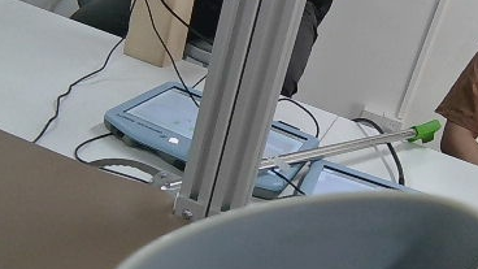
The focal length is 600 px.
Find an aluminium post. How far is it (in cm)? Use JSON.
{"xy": [259, 13], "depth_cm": 48.7}
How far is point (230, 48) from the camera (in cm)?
50.4
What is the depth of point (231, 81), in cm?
51.2
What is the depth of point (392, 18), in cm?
237.7
